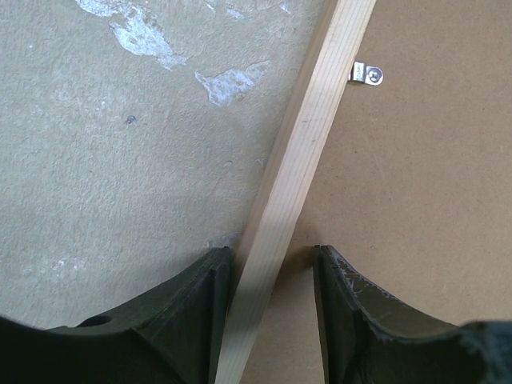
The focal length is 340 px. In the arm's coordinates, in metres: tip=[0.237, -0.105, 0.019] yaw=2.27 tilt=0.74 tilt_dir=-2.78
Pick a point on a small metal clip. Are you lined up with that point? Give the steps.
Small metal clip: at (365, 74)
Where the gripper would land if lowered vertically: (273, 253)
Error right in the picture ≈ 0.042 m
Error up in the picture ≈ 0.077 m
Picture right, in the arm's axes = (cos(yaw), sin(yaw)) = (cos(2.27), sin(2.27)) = (-0.644, 0.765)
Picture up, in the arm's axes = (-sin(yaw), cos(yaw)) = (-0.765, -0.644)
Move = error right · picture right + error up · picture up = 0.042 · (-0.644, 0.765) + 0.077 · (-0.765, -0.644) = (-0.086, -0.017) m
Goal = tip + move = (0.237, -0.105) + (-0.086, -0.017) = (0.151, -0.122) m
Distance to move = √((-0.086)² + (-0.017)²) = 0.088 m
Lined up (within 0.02 m)? 0.088 ≥ 0.02, so no
